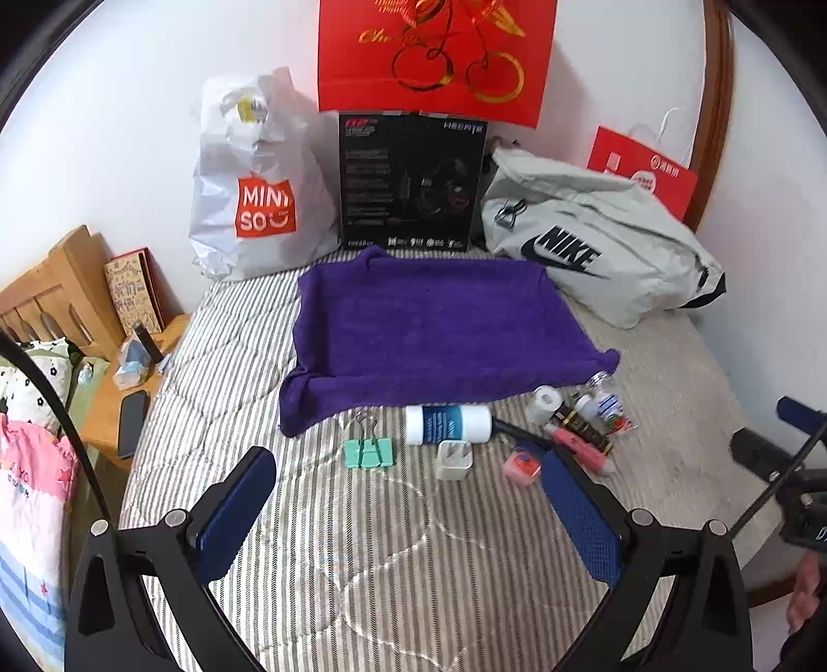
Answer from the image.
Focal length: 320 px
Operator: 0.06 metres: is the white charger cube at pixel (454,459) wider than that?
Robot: No
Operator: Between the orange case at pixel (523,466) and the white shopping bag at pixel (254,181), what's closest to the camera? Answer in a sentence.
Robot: Checking the orange case at pixel (523,466) against the white shopping bag at pixel (254,181), the one with less depth is the orange case.
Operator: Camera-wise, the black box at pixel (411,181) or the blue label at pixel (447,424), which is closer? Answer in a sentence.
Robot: In this photo, of the black box at pixel (411,181) and the blue label at pixel (447,424), the one closer to the camera is the blue label.
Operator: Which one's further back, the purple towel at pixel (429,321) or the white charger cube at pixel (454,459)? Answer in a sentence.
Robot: Of the purple towel at pixel (429,321) and the white charger cube at pixel (454,459), the one farther from the camera is the purple towel.
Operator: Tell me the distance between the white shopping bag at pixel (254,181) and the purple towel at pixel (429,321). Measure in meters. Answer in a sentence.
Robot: The vector from the white shopping bag at pixel (254,181) to the purple towel at pixel (429,321) has a length of 0.294 metres.
